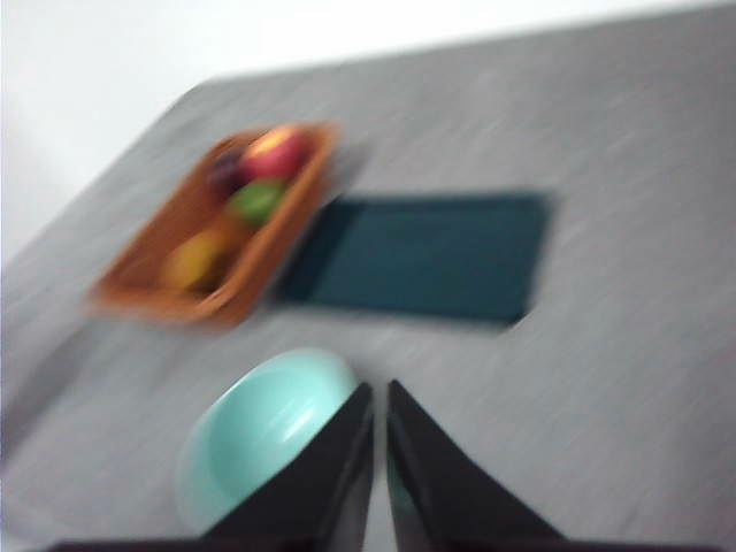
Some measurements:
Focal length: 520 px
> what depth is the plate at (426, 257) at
About 523 mm
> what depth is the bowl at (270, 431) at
About 436 mm
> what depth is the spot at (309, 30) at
About 895 mm
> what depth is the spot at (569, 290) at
About 446 mm
